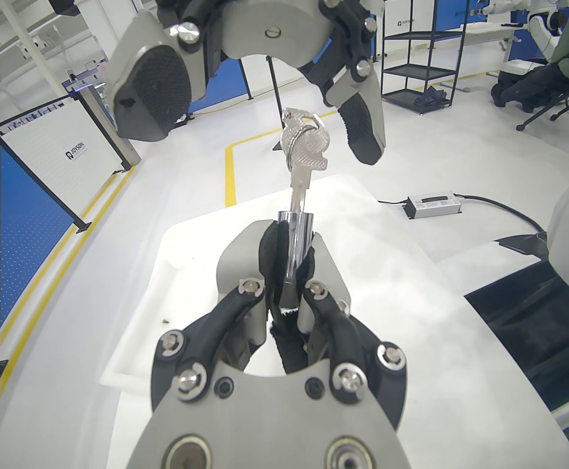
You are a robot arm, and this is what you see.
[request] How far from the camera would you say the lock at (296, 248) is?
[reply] 10cm
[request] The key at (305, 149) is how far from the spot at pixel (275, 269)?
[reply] 6cm
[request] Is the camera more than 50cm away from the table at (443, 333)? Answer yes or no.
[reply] No
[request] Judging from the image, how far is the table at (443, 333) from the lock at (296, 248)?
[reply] 34cm
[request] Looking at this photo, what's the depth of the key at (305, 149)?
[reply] 10cm
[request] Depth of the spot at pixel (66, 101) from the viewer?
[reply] 246cm
